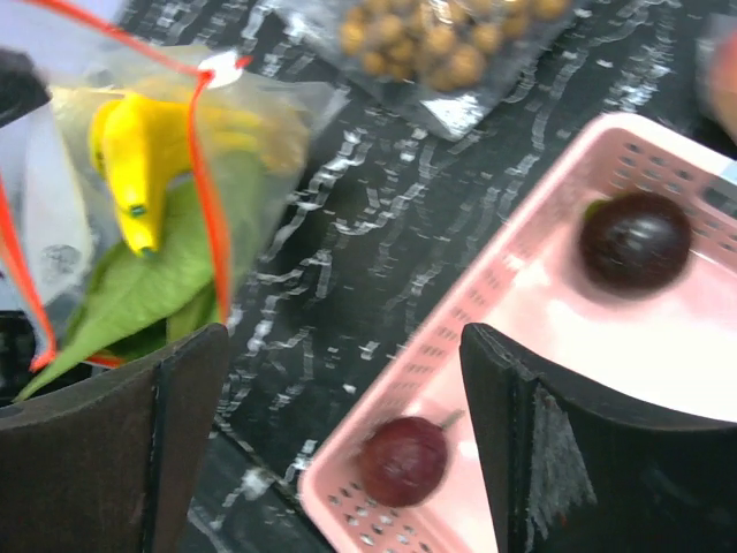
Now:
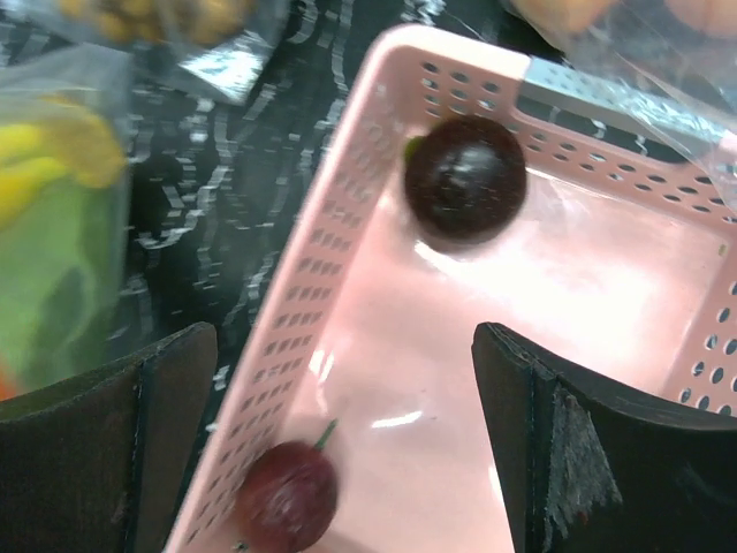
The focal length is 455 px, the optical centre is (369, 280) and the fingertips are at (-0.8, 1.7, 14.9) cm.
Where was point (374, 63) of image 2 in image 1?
[590, 137]
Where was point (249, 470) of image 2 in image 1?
[378, 427]
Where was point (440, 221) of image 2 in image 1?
[603, 271]
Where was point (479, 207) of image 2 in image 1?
[644, 268]
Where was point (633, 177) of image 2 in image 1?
out of view
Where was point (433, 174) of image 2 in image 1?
[611, 232]
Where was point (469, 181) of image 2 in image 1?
[642, 245]
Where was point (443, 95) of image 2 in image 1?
[635, 172]
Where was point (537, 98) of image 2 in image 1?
[726, 193]
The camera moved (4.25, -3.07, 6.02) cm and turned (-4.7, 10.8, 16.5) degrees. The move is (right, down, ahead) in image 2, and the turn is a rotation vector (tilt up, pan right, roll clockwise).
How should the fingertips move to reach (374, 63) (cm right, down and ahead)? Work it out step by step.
In image 1: (590, 137)
Lens distortion: small
With the camera's turn undone = (590, 137) rotated by (4.7, -10.8, -16.5) degrees = (446, 61)
Disparity in x = 446 − 374 = 72 px
Pixels from centre = 446 − 369 = 77 px
Depth = (focal length × move right − pixels from centre × move ahead) ÷ disparity = (455 × 4.25 − 77 × 6.02) ÷ 72 = (1933.75 − 463.54) ÷ 72 = 1470.21 ÷ 72 = 20.4 cm
Right of the camera = (x − centre x) × depth ÷ focal length = (374 − 369) × 20.4 ÷ 455 = 0.2 cm
Down from the camera = (y − centre y) × depth ÷ focal length = (63 − 280) × 20.4 ÷ 455 = -9.7 cm
From the fingertips = (right, down, depth) − fingertips = (0.2, -9.7, 20.4) − (-0.8, 1.7, 14.9) = (1.0, -11.4, 5.5) cm
If I closed now, would that point be between the fingertips? no
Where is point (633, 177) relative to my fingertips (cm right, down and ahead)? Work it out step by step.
In image 1: out of view, so can't triangulate
Estimated depth ≈ 22.6 cm
Right of the camera ≈ 13.3 cm
Down from the camera ≈ -5.2 cm
From the fingertips = (right, down, depth) − fingertips = (13.3, -5.2, 22.6) − (-0.8, 1.7, 14.9) = (14.1, -6.9, 7.7) cm
If I closed now, would that point be between the fingertips? no
